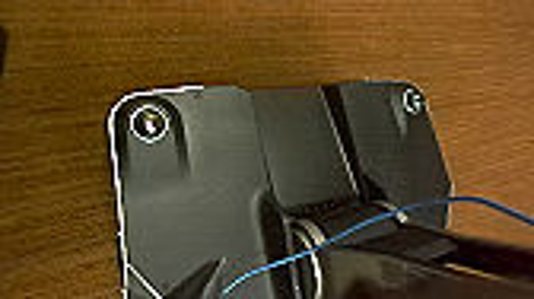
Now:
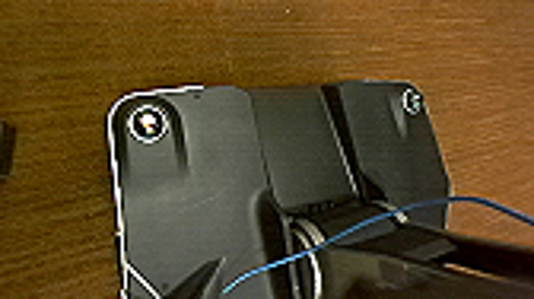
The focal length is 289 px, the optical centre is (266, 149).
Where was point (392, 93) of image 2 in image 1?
[392, 93]
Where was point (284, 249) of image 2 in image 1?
[284, 249]
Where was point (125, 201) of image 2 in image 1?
[125, 201]
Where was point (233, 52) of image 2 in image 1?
[232, 53]
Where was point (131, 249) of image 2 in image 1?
[132, 249]
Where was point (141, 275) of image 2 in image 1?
[141, 275]
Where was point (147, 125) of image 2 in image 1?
[148, 125]
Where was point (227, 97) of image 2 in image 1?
[227, 96]
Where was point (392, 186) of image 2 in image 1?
[393, 185]
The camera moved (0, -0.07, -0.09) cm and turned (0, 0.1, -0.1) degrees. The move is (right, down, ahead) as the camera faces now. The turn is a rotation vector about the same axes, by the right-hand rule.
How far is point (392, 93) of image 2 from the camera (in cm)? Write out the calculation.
Match in image 1: (392, 93)
Lens distortion: small
Corrected for the turn = (392, 93) rotated by (0, -0.1, 0.1) degrees = (391, 93)
Shift in x = 391 - 392 = -1 px, too small to triangulate
Depth by eye: about 61.6 cm
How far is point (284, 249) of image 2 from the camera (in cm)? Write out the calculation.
Match in image 1: (284, 249)
Lens distortion: small
Corrected for the turn = (284, 249) rotated by (0, -0.1, 0.1) degrees = (283, 249)
Shift in x = 283 - 284 = -1 px, too small to triangulate
Depth by eye: about 42.4 cm
